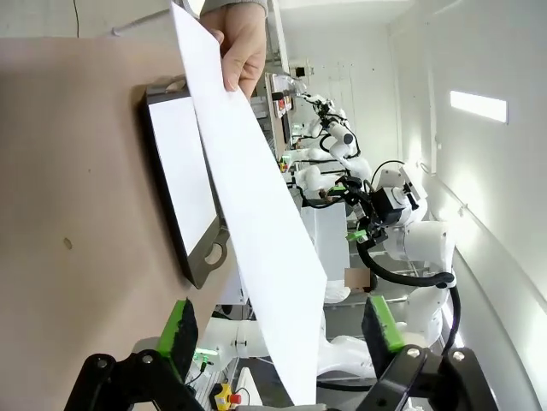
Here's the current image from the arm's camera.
- What is the distance between the camera and point (488, 145)? In metres, please. Round it. Answer in JSON.
- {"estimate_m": 2.3}
- What distance is point (322, 182) from the camera at? In metres, please. Round it. Answer in JSON.
- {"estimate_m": 2.2}
- Depth difference? point (477, 219) vs. point (235, 46). In metres, please. Round it. Answer in JSON.
- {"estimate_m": 2.4}
